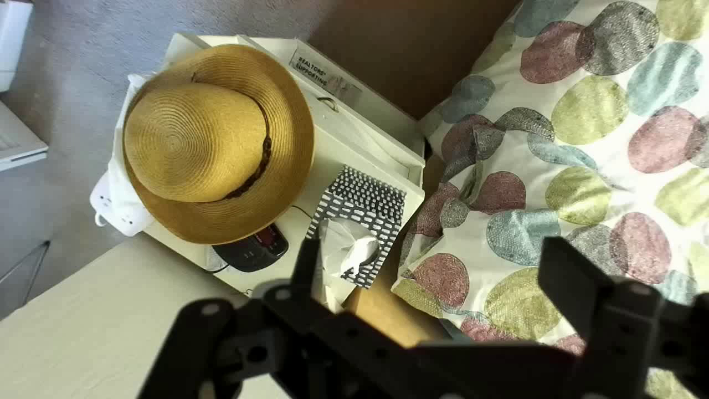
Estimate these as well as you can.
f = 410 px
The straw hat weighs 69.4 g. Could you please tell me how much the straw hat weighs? The straw hat weighs 69.4 g.
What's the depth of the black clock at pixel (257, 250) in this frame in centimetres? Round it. 69 cm.
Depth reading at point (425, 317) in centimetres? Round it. 84 cm.
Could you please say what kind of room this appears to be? A bedroom.
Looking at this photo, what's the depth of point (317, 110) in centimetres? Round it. 71 cm.
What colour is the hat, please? The hat is tan with a dark brown band.
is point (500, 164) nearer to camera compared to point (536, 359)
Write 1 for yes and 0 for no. 0
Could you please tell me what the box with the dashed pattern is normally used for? It is normally used for holding and dispensing tissues.
